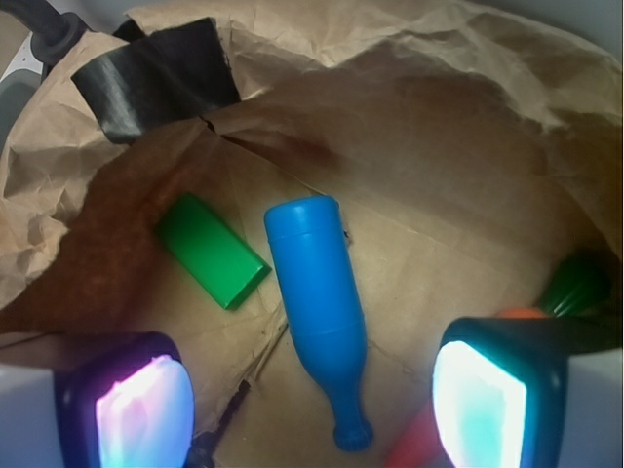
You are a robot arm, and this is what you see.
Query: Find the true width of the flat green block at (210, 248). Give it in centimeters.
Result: 3.1 centimeters
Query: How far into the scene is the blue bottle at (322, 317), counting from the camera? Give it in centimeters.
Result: 13.0 centimeters
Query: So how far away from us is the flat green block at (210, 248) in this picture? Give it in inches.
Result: 6.4 inches
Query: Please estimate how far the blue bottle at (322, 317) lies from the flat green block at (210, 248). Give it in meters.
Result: 0.069 meters
